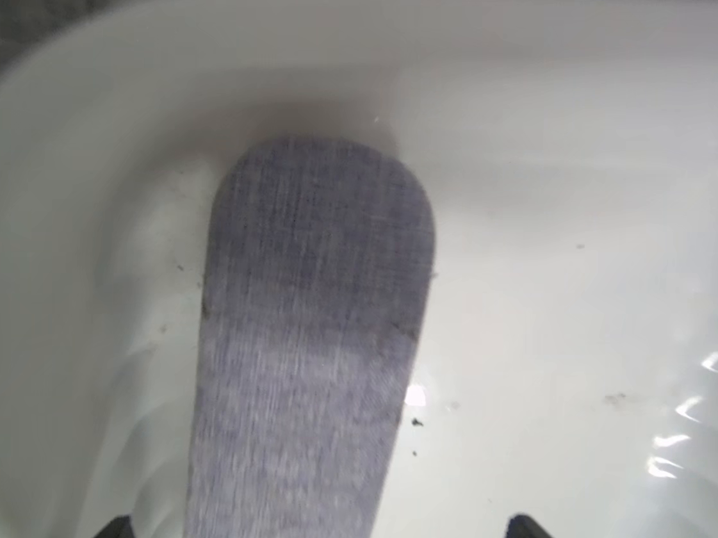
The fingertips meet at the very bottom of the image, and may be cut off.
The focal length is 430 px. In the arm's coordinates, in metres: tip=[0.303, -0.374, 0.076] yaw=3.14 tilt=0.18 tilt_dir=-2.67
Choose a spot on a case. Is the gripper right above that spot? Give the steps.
Case: at (309, 382)
Spot straight below the gripper: (295, 459)
Error right in the picture ≈ 0.003 m
Error up in the picture ≈ 0.023 m
Picture right, in the arm's axes = (cos(yaw), sin(yaw)) = (cos(3.14), sin(3.14)) = (-1.000, 0.002)
Picture up, in the arm's axes = (-sin(yaw), cos(yaw)) = (-0.002, -1.000)
Move = error right * picture right + error up * picture up = 0.003 * (-1.000, 0.002) + 0.023 * (-0.002, -1.000) = (-0.003, -0.023) m
Target = tip + move = (0.303, -0.374) + (-0.003, -0.023) = (0.300, -0.397) m
Distance to move = sqrt((-0.003)^2 + (-0.023)^2) = 0.023 m
Lined up (within 0.02 m)? 0.023 >= 0.02, so no
